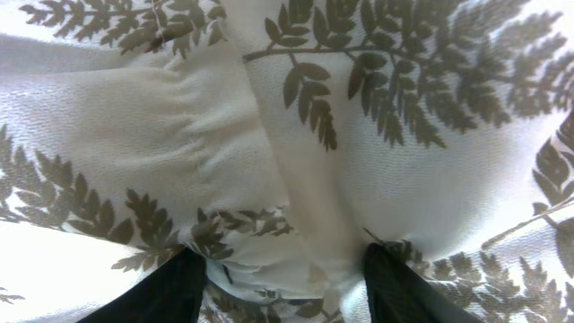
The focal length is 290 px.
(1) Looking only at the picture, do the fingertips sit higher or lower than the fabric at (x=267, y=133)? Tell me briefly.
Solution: The fingertips are lower in the picture.
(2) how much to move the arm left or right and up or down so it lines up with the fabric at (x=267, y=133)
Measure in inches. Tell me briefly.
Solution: About 0.2 inches left and 1.8 inches up.
